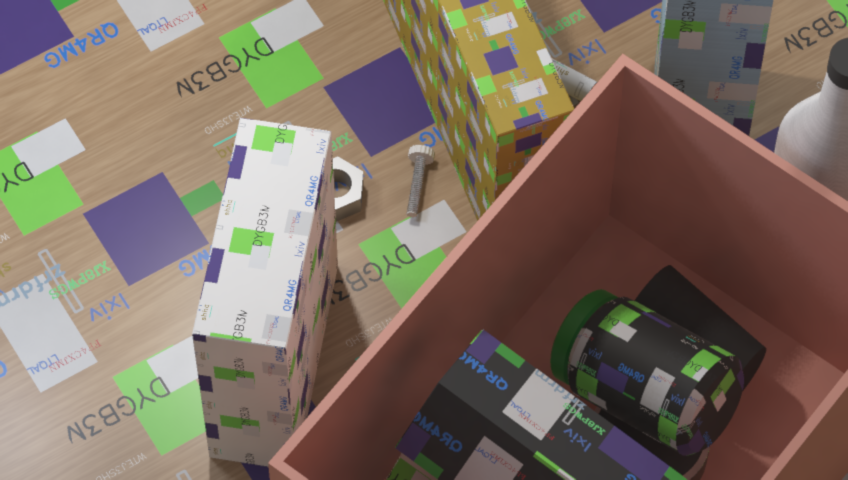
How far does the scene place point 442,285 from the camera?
221.2cm

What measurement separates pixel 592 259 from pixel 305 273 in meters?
0.288

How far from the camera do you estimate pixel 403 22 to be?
2.498 metres

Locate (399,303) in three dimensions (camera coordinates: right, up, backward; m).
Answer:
(-0.018, -0.046, -2.436)

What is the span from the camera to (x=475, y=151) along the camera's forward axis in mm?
2387

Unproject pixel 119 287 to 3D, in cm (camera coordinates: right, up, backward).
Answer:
(-22.0, -3.4, -244.2)

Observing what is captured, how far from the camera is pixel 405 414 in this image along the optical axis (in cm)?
231.8

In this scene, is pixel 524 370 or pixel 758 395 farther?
pixel 758 395

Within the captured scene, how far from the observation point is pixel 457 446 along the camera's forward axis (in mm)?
2198

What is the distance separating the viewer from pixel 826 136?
2240 millimetres

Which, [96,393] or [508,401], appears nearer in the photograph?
[508,401]

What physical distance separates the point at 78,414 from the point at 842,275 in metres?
0.549

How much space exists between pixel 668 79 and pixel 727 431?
25.5cm

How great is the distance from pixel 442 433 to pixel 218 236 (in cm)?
19.9

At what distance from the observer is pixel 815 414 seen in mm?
2156

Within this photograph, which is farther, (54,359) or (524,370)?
(54,359)

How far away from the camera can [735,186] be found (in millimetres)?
2300
